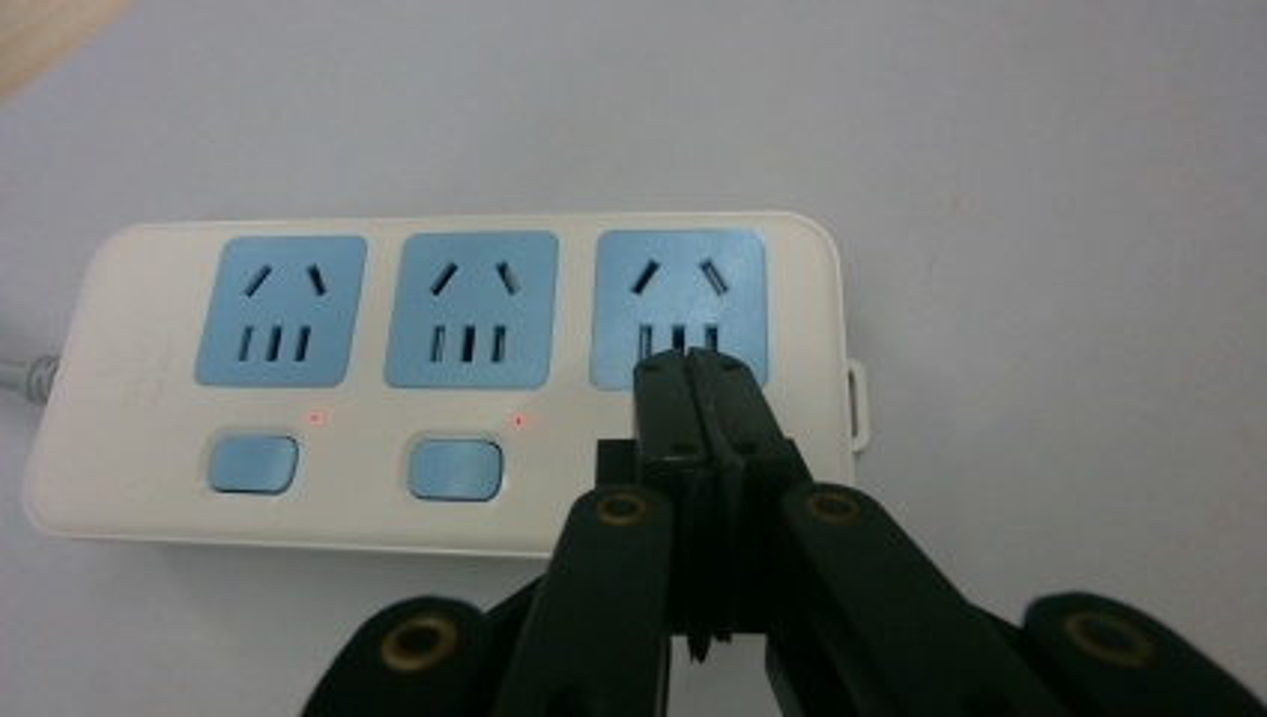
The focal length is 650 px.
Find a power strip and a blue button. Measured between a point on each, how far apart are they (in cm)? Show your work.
Power strip: at (345, 380), depth: about 13.1 cm
Blue button: at (252, 458), depth: about 12.9 cm
Difference in the image plane: about 2.3 cm
Depth difference = 13.1 - 12.9 = 0.2 cm
Total distance = sqrt(difference in the image plane^2 + depth difference^2) = sqrt(2.3^2 + 0.2^2) = 2.3 cm
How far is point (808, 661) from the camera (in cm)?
6.8
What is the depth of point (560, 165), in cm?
17.8
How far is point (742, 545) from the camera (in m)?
0.078
